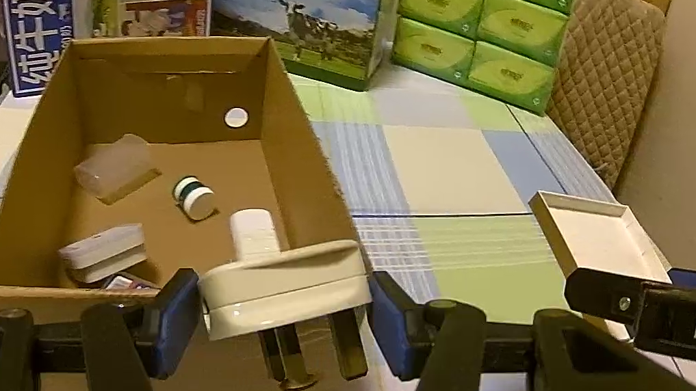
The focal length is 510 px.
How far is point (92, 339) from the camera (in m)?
0.084
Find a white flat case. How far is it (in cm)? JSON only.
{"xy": [103, 253], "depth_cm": 35.8}
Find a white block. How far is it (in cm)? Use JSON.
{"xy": [254, 232], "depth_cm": 44.7}
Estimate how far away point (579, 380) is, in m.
0.064
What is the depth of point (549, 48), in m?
0.666
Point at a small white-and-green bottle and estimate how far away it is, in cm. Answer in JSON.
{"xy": [194, 197], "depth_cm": 45.9}
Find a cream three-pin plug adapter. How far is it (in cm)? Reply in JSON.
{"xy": [281, 288], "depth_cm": 13.1}
